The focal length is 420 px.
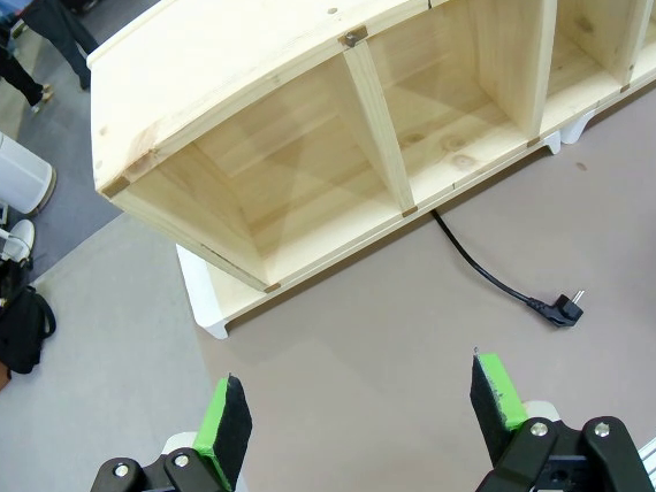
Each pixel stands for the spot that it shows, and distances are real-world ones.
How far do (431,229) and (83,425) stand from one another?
5.845 ft

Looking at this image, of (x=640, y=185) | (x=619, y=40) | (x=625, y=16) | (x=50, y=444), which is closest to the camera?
(x=625, y=16)

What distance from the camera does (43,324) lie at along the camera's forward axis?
1753 mm

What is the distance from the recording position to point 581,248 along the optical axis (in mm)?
464

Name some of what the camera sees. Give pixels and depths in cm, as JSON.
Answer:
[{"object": "plug", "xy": [567, 308], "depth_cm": 42.0}]

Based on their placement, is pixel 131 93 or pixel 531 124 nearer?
pixel 131 93

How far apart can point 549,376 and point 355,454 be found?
0.824 ft

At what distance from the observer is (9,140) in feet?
6.11

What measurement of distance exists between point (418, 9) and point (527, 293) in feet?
1.18

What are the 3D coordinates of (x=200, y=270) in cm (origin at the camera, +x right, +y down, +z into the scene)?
(-17.4, 3.3, 55.3)

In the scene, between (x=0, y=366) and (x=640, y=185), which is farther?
(x=0, y=366)

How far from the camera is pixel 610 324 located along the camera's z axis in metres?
0.42

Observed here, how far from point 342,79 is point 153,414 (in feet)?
5.08

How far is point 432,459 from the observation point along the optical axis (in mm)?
434

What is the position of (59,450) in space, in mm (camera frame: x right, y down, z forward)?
(-1270, 965, 1515)

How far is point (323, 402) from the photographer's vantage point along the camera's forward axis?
49.8cm

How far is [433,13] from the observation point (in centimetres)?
47.5

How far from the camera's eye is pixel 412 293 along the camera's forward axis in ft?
1.68
